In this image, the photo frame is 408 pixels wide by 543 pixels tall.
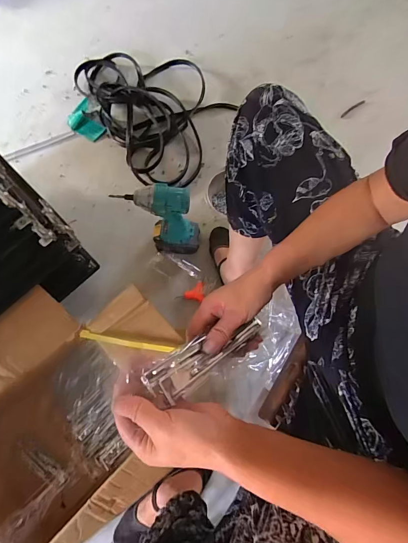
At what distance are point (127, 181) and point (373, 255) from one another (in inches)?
30.55

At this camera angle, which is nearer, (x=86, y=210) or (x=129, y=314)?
(x=129, y=314)

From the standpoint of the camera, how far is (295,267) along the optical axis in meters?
0.425

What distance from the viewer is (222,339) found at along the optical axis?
1.262 ft

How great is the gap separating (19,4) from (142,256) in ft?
4.229

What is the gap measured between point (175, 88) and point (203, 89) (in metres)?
0.101

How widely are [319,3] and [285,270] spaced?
1397 mm

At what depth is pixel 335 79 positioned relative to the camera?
1.143 m

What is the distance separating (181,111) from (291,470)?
1.115 metres

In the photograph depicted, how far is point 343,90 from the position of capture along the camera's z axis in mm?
1128

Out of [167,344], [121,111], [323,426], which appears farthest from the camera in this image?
[121,111]

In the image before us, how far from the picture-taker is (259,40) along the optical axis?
1.185 metres

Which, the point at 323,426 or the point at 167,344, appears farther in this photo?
the point at 167,344

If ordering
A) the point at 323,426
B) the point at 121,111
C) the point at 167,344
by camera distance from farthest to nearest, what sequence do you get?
the point at 121,111 > the point at 167,344 > the point at 323,426

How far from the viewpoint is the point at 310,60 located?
116.1 centimetres

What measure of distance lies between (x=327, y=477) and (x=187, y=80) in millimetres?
1247

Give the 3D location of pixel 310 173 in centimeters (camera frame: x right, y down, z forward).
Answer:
(18.5, -17.1, 56.9)

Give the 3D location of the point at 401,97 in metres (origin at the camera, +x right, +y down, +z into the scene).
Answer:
(0.654, -0.578, 1.069)

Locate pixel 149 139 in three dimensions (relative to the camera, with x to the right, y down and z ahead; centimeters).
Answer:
(-17.7, -43.5, 108.2)

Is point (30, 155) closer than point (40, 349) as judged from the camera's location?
No

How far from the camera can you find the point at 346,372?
1.390ft

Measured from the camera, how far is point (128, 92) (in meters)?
1.101

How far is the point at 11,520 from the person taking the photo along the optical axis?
657mm
